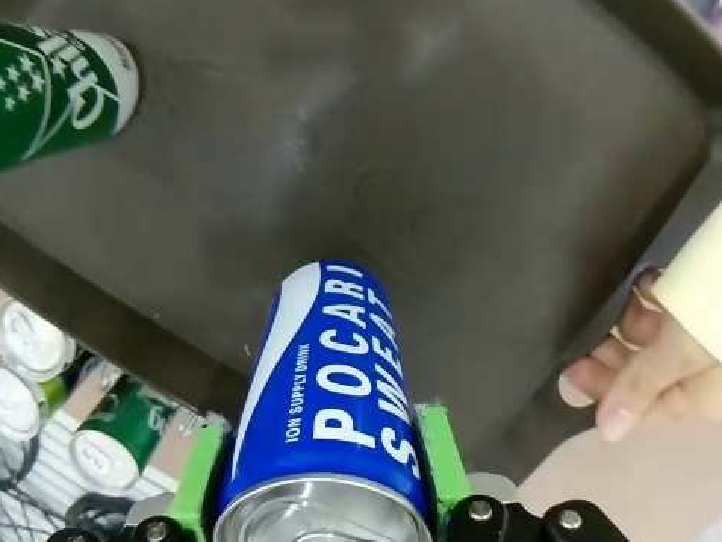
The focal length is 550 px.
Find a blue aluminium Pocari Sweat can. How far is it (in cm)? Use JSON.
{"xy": [323, 533], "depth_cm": 10.7}
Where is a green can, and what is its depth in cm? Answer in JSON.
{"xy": [114, 445], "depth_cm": 30.2}
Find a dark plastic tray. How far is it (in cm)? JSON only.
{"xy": [466, 109], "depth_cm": 23.1}
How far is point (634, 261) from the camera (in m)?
0.258
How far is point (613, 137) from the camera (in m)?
0.235
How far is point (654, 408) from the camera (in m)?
0.236
